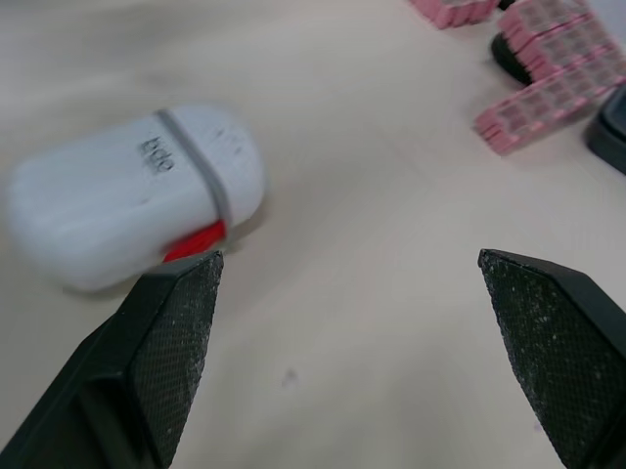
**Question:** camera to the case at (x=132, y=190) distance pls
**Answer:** 0.158 metres or so.

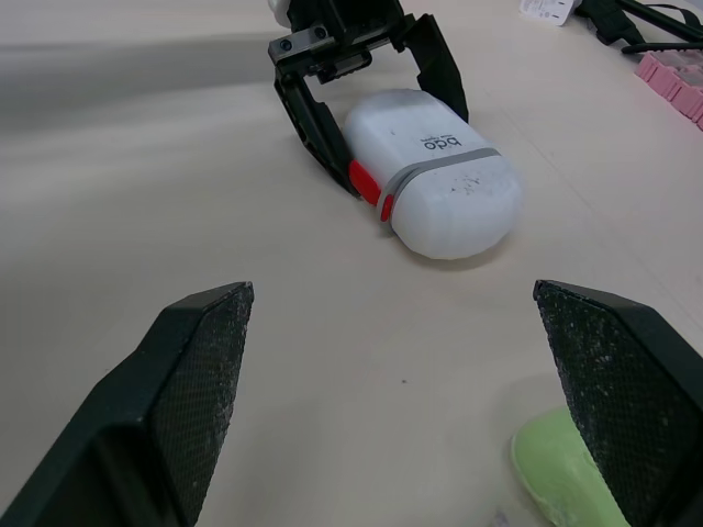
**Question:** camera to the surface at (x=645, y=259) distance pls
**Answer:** 0.233 metres or so.

